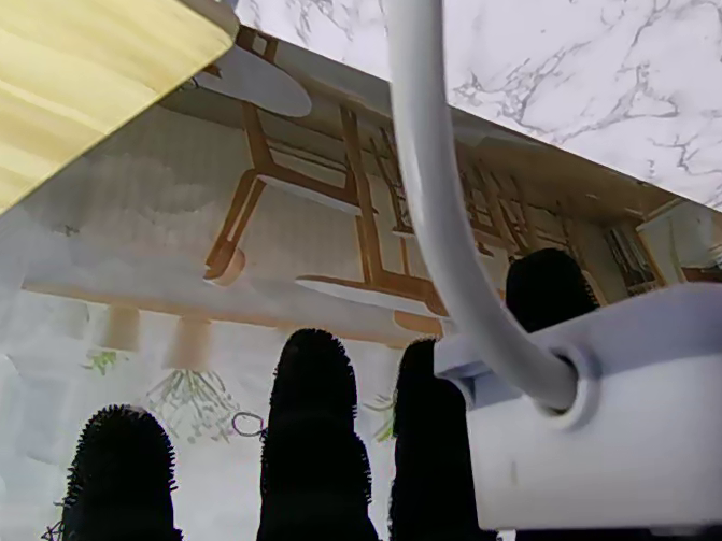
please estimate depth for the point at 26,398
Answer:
500 mm.
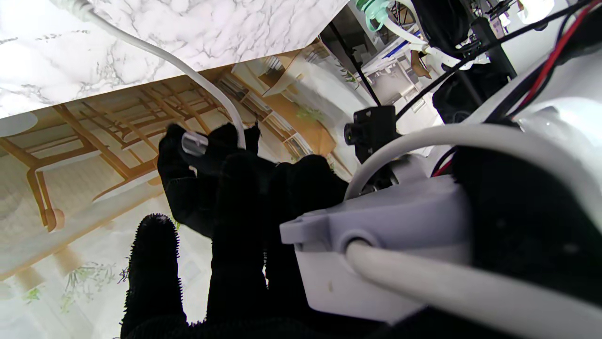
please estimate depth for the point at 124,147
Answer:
660 mm.
